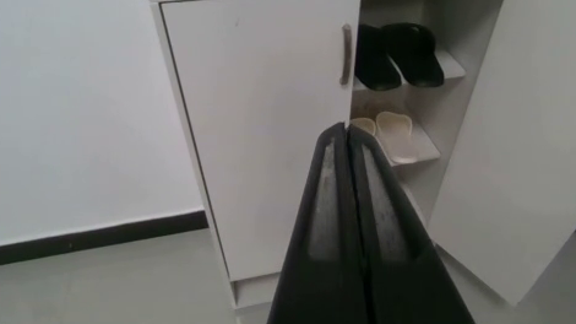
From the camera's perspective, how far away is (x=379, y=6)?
2.671 ft

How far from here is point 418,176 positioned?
97.5cm

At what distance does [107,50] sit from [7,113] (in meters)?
0.241

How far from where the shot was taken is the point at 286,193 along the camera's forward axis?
717 millimetres

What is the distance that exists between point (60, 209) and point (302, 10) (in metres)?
0.824

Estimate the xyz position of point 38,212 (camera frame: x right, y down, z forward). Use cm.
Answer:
(-59.7, 12.2, 100.1)

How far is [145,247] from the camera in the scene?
43.96 inches

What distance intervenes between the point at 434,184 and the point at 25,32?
2.799 ft

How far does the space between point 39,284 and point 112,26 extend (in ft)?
2.324

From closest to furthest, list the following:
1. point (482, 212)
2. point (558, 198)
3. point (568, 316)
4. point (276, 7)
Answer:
point (276, 7) → point (558, 198) → point (482, 212) → point (568, 316)

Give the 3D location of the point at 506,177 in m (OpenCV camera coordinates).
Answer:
(0.387, 0.027, 0.686)

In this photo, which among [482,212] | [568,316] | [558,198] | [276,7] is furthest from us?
[568,316]

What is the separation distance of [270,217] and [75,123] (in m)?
0.456

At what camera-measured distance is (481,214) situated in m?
0.769

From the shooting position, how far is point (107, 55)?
2.522ft

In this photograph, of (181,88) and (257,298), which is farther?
(257,298)

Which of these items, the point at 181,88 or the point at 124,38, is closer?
the point at 181,88

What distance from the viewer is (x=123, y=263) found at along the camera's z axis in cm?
108.6

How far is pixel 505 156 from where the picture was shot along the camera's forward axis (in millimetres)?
673

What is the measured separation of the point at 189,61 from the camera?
50.0cm

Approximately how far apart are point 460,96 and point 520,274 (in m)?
0.363

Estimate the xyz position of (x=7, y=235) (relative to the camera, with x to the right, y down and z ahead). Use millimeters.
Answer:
(-684, 178, 1026)
